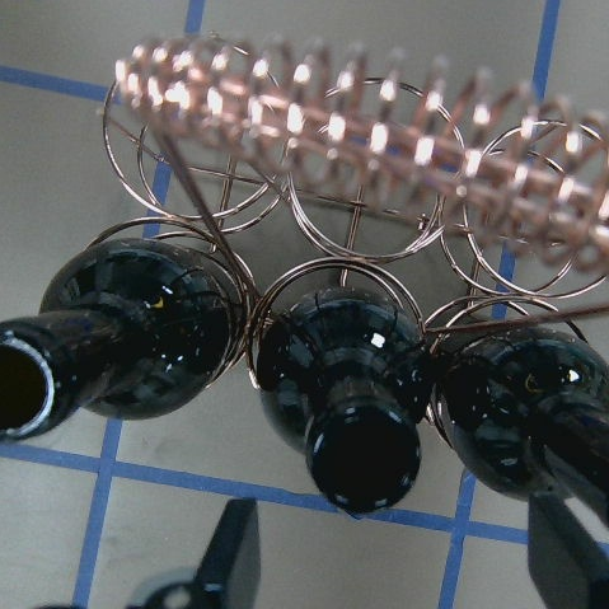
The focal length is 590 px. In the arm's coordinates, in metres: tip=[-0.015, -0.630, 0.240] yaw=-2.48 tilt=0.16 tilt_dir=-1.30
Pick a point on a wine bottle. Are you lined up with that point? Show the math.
Wine bottle: pixel (342, 360)
Where the gripper would land: (346, 411)
Gap right in the picture ≈ -0.011 m
Gap up in the picture ≈ 0.041 m
Picture right, in the arm's axes = (cos(yaw), sin(yaw)) = (cos(-2.48), sin(-2.48)) = (-0.789, -0.614)
Picture up, in the arm's axes = (-sin(yaw), cos(yaw)) = (0.614, -0.789)
Move = gap right × picture right + gap up × picture up = -0.011 × (-0.789, -0.614) + 0.041 × (0.614, -0.789) = (0.034, -0.026) m
New position = tip + move = (-0.015, -0.630) + (0.034, -0.026) = (0.019, -0.656) m
Length of the move = √(0.034² + (-0.026)²) = 0.043 m
Lined up (within 0.02 m)? 0.043 ≥ 0.02, so no
